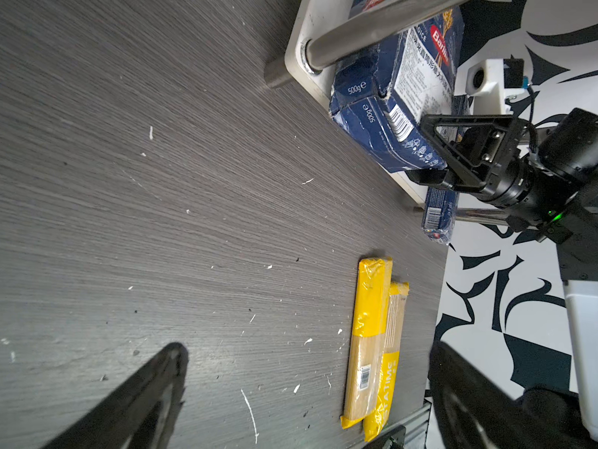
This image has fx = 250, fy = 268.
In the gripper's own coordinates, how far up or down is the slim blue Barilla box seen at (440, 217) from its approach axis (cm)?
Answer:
It's 11.8 cm down in the gripper's frame.
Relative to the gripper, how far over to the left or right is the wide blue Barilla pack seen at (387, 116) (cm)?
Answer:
Should be 7.2 cm right.
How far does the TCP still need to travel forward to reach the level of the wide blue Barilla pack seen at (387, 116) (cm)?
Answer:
Still 16.2 cm.
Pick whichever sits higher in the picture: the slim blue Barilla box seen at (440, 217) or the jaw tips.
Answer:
The slim blue Barilla box seen at (440, 217) is higher in the picture.
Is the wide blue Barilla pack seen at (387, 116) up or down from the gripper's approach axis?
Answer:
Shift up.
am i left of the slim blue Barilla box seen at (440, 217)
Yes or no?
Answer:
Yes
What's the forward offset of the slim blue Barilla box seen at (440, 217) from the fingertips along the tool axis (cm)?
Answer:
33.8 cm more.
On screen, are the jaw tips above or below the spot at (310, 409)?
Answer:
In the photo, the jaw tips are above the spot at (310, 409).
